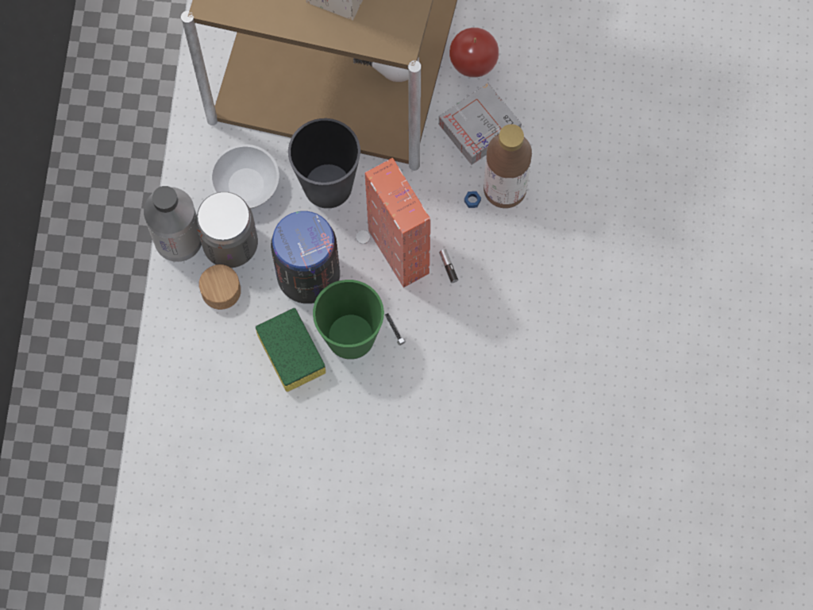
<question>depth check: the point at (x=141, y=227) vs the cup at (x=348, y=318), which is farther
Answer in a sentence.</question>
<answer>Of the pair the point at (x=141, y=227) and the cup at (x=348, y=318), the one farther out is the point at (x=141, y=227).</answer>
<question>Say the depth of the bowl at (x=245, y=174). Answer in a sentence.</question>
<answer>The distance between the lens and the bowl at (x=245, y=174) is 2.43 m.</answer>
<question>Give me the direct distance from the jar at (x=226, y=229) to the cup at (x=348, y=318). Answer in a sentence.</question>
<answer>The distance from the jar at (x=226, y=229) to the cup at (x=348, y=318) is 0.19 m.</answer>
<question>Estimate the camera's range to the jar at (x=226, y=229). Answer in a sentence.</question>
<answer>The jar at (x=226, y=229) is at a depth of 2.31 m.</answer>
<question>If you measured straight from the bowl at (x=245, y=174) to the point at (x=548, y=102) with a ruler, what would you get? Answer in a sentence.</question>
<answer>In the real scene, the bowl at (x=245, y=174) and the point at (x=548, y=102) are separated by 0.41 m, point to point.</answer>
